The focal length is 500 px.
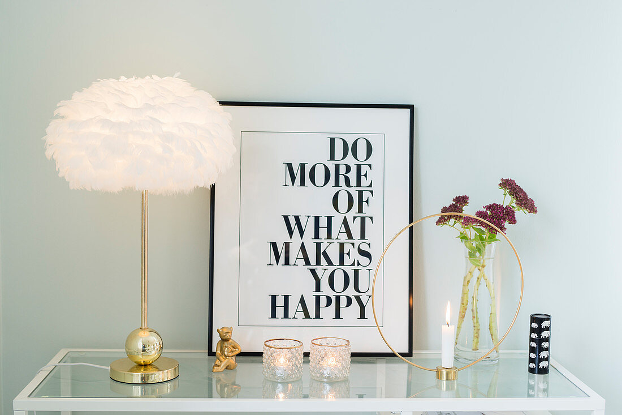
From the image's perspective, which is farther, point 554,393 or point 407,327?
point 407,327

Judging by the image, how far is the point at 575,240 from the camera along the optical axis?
1453 millimetres

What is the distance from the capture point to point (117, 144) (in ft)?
3.34

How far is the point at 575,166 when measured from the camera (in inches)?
57.0

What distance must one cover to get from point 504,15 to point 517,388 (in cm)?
102

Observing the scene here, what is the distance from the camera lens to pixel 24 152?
1.38m

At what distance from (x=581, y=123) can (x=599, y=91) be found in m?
0.11

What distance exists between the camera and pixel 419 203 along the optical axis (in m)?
1.44

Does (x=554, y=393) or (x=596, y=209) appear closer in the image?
(x=554, y=393)

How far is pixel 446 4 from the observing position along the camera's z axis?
4.67ft

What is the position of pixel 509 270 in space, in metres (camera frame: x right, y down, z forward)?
(0.58, 0.18, 1.44)

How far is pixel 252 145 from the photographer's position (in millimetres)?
1389

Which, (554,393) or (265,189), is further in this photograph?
(265,189)

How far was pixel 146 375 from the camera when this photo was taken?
3.81 ft

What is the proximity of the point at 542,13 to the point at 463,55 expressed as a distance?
0.26m

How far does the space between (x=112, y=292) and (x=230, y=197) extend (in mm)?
434

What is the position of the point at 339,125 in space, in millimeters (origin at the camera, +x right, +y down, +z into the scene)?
(80, -231, 1401)

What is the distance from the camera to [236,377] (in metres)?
1.22

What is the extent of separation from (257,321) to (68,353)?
521 mm

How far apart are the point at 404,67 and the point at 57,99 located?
3.21 ft

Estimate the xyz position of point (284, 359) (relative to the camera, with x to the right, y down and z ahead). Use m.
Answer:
(-0.06, 0.36, 1.18)
